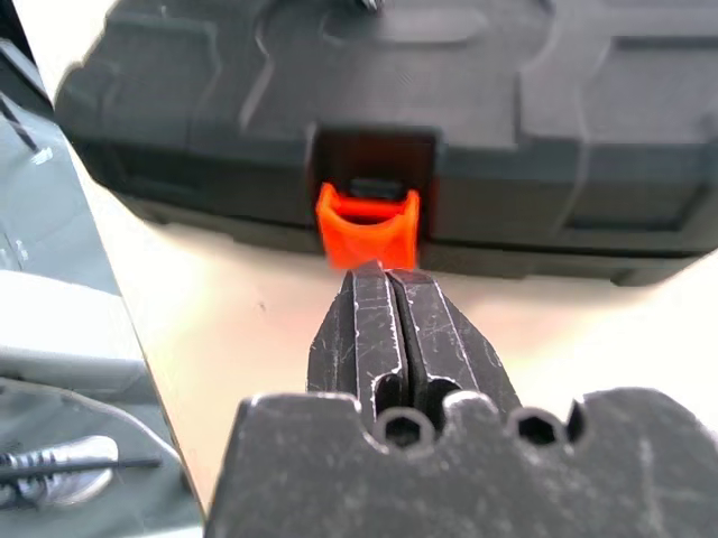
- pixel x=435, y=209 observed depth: 13.7 centimetres
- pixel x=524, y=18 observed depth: 15.5 centimetres
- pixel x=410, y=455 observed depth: 4.5 centimetres
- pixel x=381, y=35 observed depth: 15.8 centimetres
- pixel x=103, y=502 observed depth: 87.3 centimetres
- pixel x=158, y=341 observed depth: 17.5 centimetres
